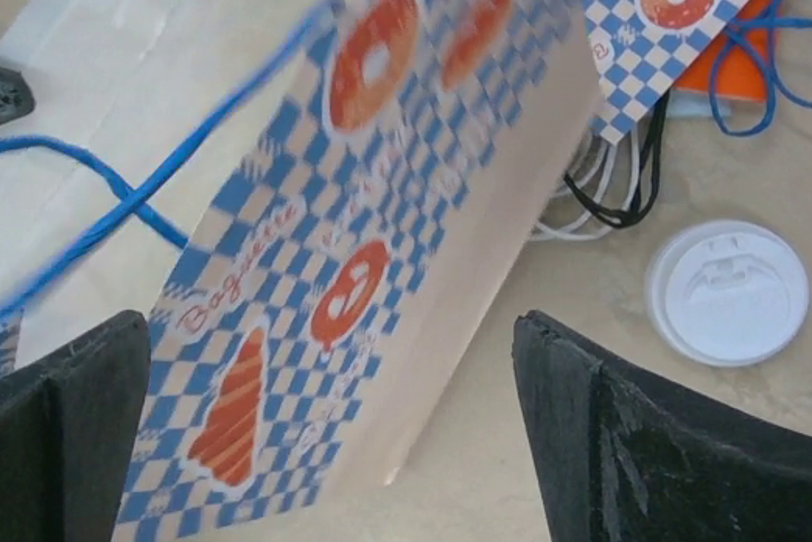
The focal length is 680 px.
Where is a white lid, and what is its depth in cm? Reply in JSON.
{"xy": [725, 278], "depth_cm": 40.3}
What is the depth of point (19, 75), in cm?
22.0
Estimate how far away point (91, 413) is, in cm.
11.4
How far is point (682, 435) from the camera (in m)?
0.080
